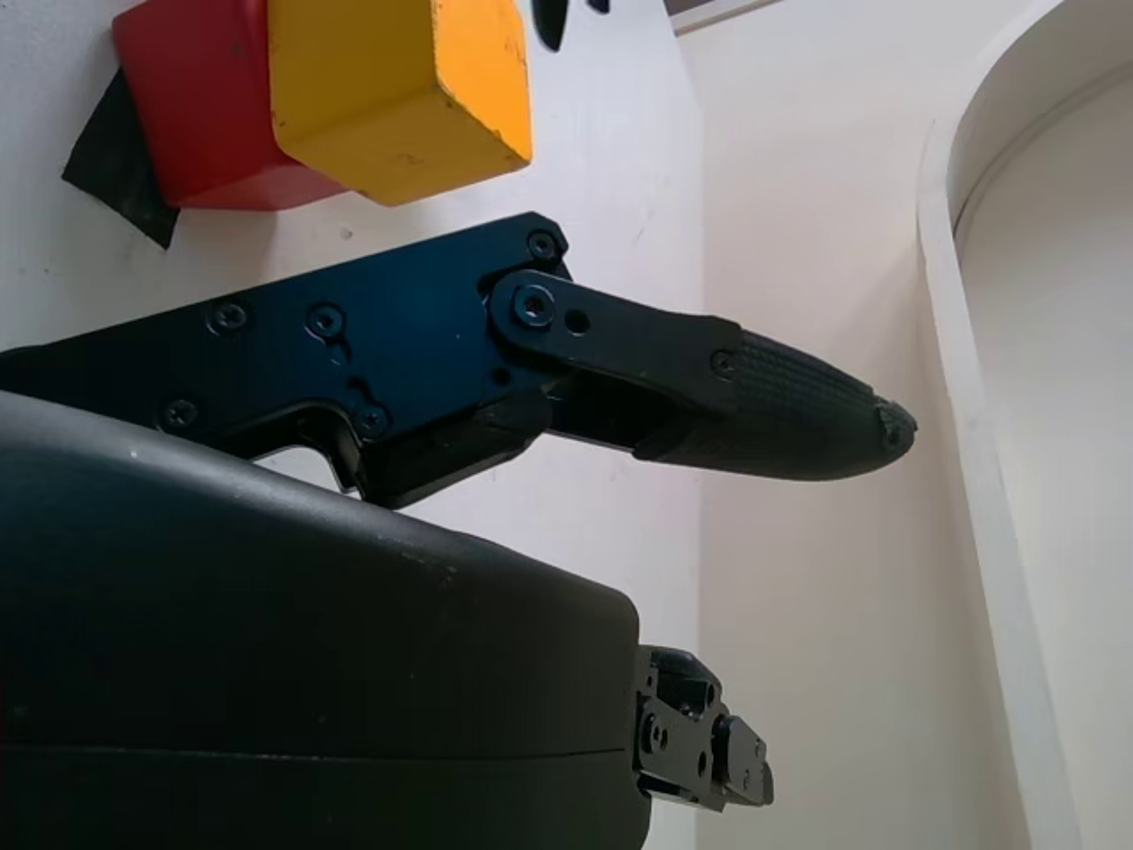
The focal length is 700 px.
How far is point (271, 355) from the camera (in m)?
0.080
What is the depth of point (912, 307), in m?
0.689
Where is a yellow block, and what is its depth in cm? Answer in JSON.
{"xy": [399, 96], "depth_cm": 15.2}
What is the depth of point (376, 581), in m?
0.065
